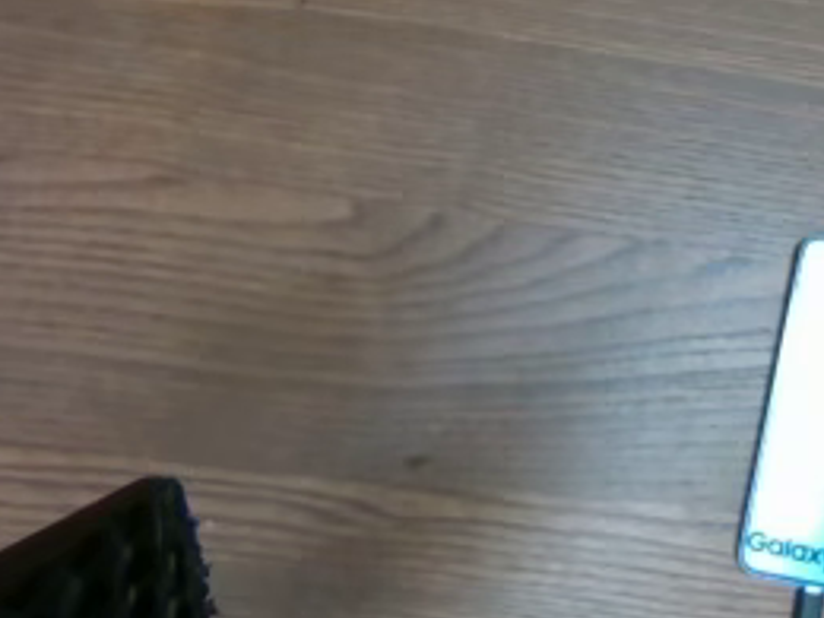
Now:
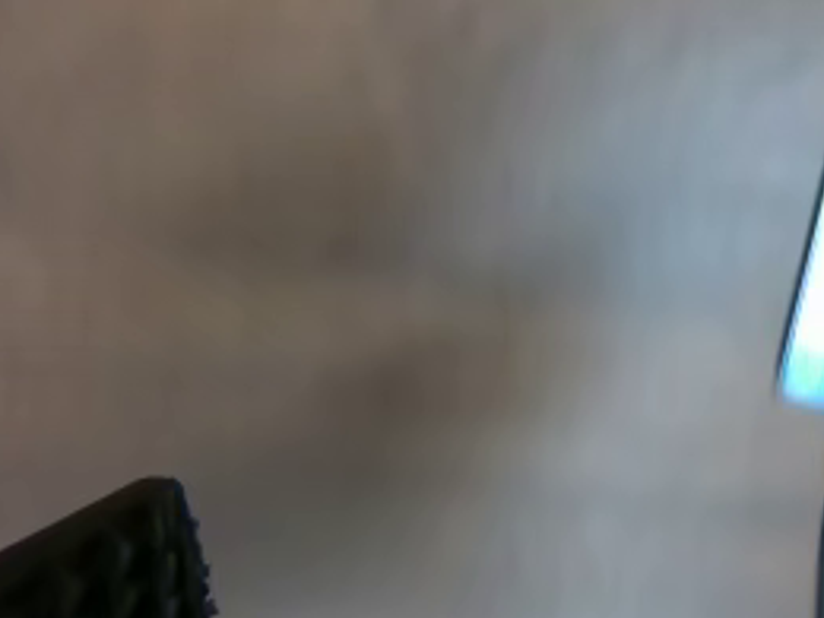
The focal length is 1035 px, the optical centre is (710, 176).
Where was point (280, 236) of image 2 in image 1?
[252, 432]
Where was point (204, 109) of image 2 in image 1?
[184, 313]
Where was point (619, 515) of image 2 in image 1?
out of view
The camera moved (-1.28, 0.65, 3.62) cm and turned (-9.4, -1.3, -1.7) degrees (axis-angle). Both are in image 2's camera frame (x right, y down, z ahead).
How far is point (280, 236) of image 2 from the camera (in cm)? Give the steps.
In image 1: (252, 432)
Lens distortion: small
With the camera's turn undone = (252, 432) rotated by (9.4, 1.3, 1.7) degrees = (286, 243)
Shift in y = 243 - 236 = 7 px, too small to triangulate
Estimated depth: about 42.2 cm
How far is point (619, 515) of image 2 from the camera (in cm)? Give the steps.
In image 1: out of view, so can't triangulate
Estimated depth: about 44.0 cm
